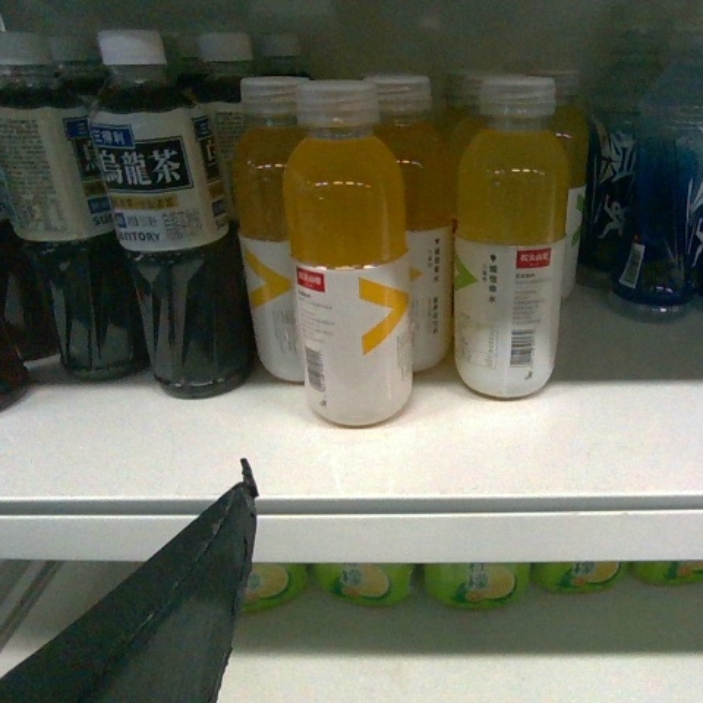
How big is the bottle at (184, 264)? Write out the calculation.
Actual span ~ 20.5 cm
Edges: (126, 31), (216, 392)
Span in the image = sqrt((216 - 126)**2 + (392 - 31)**2) = 372 px
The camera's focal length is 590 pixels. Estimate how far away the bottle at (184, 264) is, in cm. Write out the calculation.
Distance = focal length * actual span / span in the image = 590 * 20.5 / 372 = 32.5 cm
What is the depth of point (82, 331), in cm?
38.3
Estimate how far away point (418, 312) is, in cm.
37.1
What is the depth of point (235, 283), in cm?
36.5
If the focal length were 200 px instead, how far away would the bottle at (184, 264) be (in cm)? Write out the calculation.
Distance = focal length * actual span / span in the image = 200 * 20.5 / 372 = 11.0 cm
